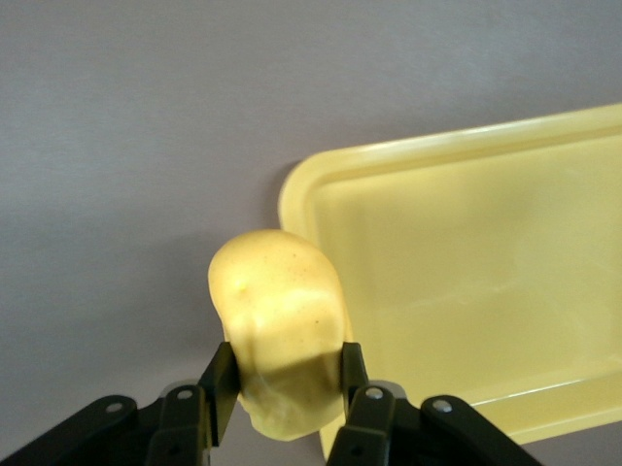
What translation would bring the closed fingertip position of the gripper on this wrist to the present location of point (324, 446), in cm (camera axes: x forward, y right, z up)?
(14.2, 1.9, -10.9)

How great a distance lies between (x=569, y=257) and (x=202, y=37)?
1.077 feet

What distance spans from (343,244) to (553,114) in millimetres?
184

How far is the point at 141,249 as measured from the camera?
10.63 inches

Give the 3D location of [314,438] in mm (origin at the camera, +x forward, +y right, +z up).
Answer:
(326, 0, -175)

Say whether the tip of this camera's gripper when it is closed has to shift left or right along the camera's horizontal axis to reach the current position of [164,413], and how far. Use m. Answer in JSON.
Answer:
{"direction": "left", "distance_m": 0.032}

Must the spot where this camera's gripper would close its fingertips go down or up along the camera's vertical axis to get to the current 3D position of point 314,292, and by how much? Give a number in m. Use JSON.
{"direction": "up", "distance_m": 0.039}

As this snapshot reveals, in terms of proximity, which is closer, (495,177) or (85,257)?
(85,257)

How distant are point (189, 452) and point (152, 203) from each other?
21.1cm

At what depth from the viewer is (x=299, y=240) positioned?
172 millimetres

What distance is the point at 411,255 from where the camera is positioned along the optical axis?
0.965ft

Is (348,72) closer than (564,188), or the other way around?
(348,72)

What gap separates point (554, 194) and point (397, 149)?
14.4cm

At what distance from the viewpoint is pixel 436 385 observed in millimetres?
326

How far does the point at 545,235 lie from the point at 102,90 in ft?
1.134

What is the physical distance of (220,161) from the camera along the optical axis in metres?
0.262

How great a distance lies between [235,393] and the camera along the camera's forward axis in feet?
0.498

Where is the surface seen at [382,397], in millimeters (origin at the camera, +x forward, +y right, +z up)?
(115, 21, -49)

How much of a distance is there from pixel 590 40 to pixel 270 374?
0.314m

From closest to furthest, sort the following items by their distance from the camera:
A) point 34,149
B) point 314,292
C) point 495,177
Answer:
point 314,292, point 34,149, point 495,177

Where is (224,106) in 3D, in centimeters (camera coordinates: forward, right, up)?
(25.3, -6.0, 8.8)

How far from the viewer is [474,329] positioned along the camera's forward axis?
317 millimetres

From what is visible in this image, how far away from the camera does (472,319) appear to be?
31.5 cm

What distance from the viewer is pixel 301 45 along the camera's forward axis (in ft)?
0.817

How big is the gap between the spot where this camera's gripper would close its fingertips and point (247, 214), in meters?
0.139

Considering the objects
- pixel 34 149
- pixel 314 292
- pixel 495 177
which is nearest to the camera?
pixel 314 292

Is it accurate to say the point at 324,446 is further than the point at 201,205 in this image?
Yes
